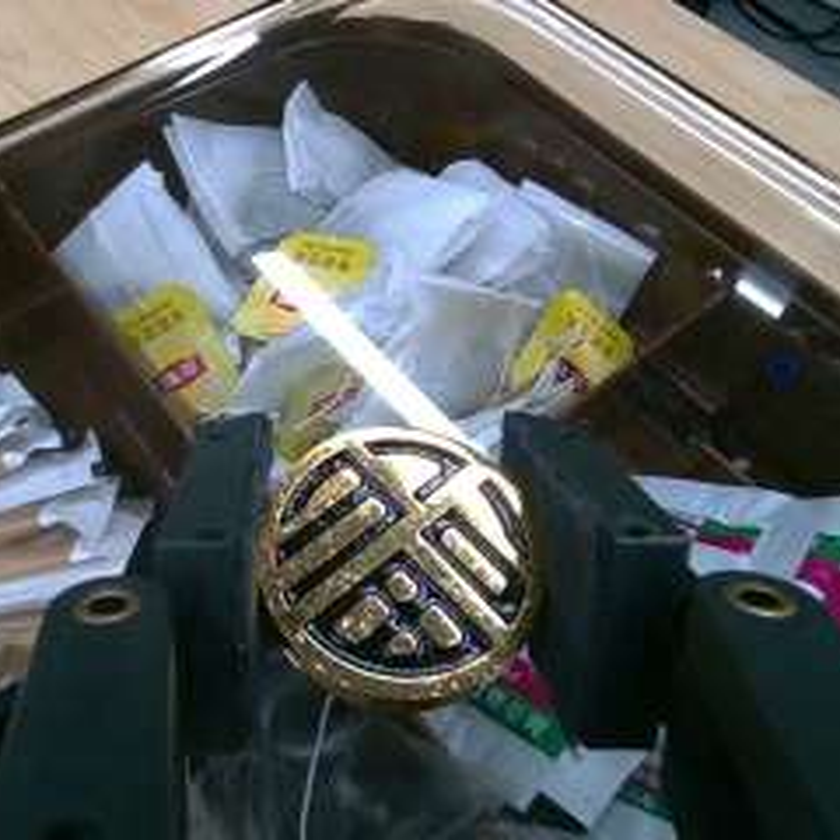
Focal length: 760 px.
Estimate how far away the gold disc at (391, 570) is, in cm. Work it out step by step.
Actual size ≈ 3.0 cm
Opposite edges: (266, 608), (527, 529)
Apparent size = √((527 − 266)² + (608 − 529)²) = 273 px
Depth = focal length × actual size ÷ apparent size = 760 × 3.0 ÷ 273 = 8.4 cm
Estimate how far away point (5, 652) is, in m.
0.13
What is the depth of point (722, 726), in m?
0.06
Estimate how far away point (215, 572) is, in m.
0.07
